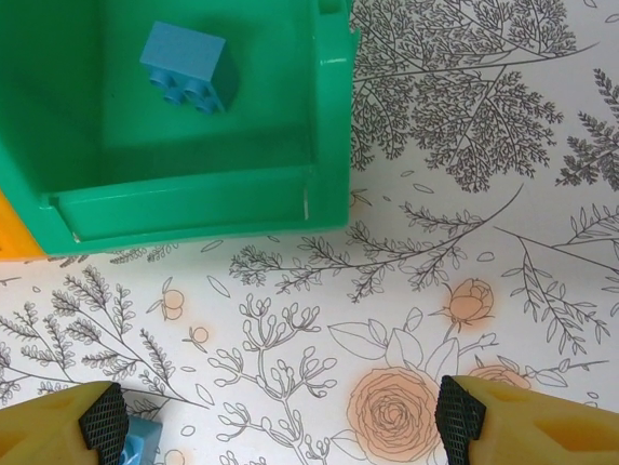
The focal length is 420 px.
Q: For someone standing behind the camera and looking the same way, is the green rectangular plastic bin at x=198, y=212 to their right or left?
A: left
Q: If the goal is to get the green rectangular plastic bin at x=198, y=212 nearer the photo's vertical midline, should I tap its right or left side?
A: left
